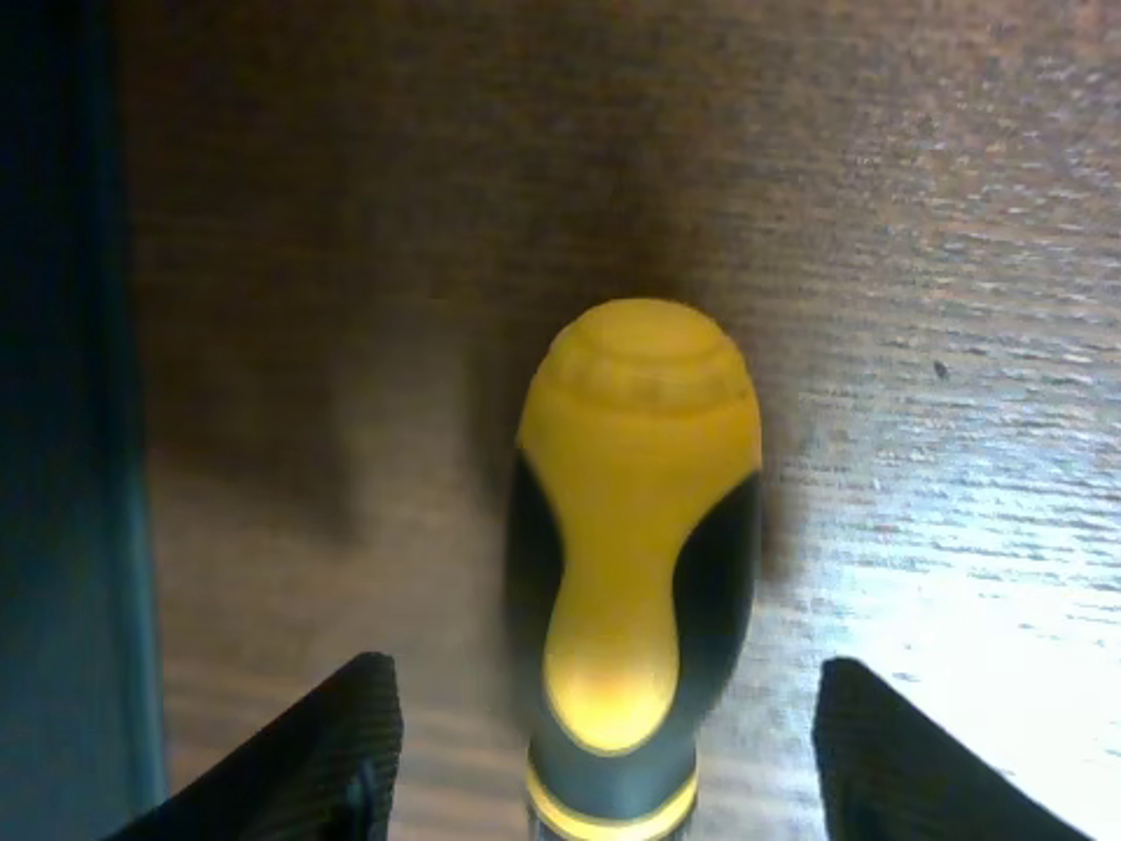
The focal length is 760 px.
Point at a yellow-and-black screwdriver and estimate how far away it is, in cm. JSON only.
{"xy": [636, 522], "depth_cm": 7.4}
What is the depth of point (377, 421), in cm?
10.7
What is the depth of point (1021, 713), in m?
0.11
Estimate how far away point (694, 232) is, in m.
0.09
